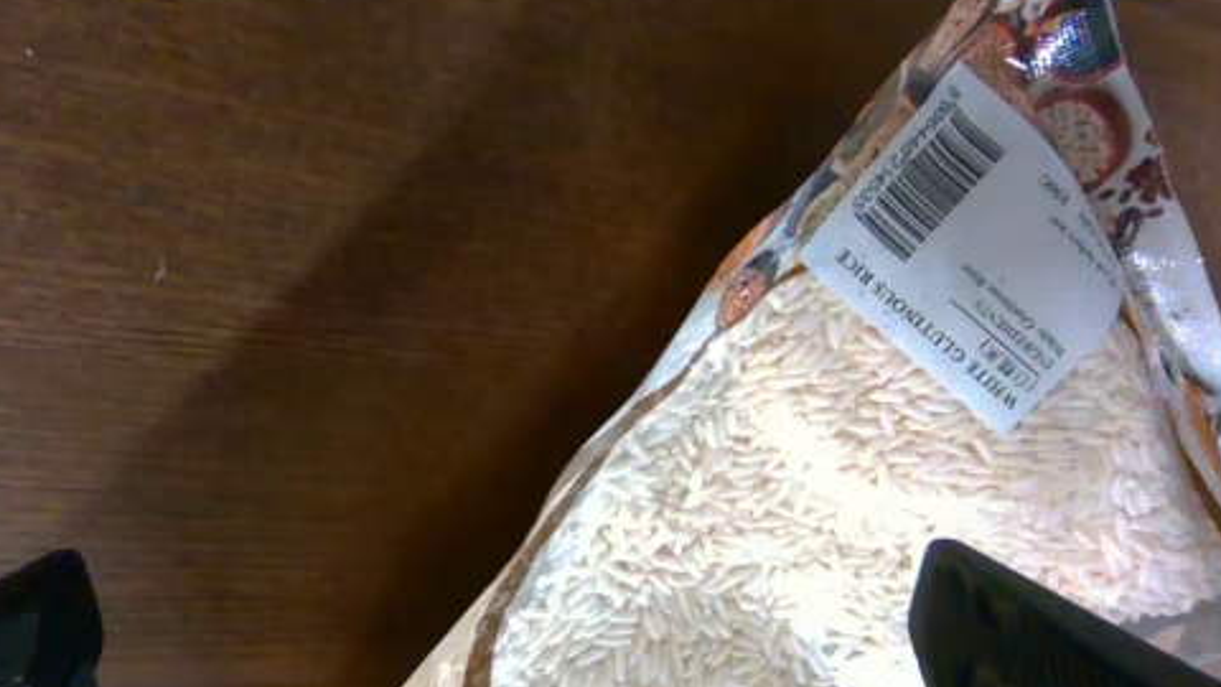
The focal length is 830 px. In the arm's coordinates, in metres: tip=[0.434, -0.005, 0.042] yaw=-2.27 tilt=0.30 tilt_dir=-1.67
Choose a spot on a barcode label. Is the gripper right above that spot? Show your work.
Barcode label: pixel (957, 156)
Spot straight below the gripper: (432, 411)
Gap right in the image ~ 0.078 m
Gap up in the image ~ 0.045 m
Image right, in the arm's axes = (cos(yaw), sin(yaw)) = (cos(-2.27), sin(-2.27)) = (-0.644, -0.765)
Image up, in the arm's axes = (-sin(yaw), cos(yaw)) = (0.765, -0.644)
Move = gap right * image right + gap up * image up = 0.078 * (-0.644, -0.765) + 0.045 * (0.765, -0.644) = (-0.016, -0.089) m
New position = tip + move = (0.434, -0.005) + (-0.016, -0.089) = (0.418, -0.094) m
Length of the move = sqrt((-0.016)**2 + (-0.089)**2) = 0.090 m
Lined up (within 0.02 m)? 0.090 >= 0.02, so no
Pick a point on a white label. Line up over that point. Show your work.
White label: pixel (957, 248)
Spot straight below the gripper: (432, 411)
Gap right in the image ~ 0.081 m
Gap up in the image ~ 0.031 m
Image right, in the arm's axes = (cos(yaw), sin(yaw)) = (cos(-2.27), sin(-2.27)) = (-0.644, -0.765)
Image up, in the arm's axes = (-sin(yaw), cos(yaw)) = (0.765, -0.644)
Move = gap right * image right + gap up * image up = 0.081 * (-0.644, -0.765) + 0.031 * (0.765, -0.644) = (-0.028, -0.082) m
New position = tip + move = (0.434, -0.005) + (-0.028, -0.082) = (0.406, -0.087) m
Length of the move = sqrt((-0.028)**2 + (-0.082)**2) = 0.087 m
Lined up to begin with (within 0.02 m)? 0.087 >= 0.02, so no
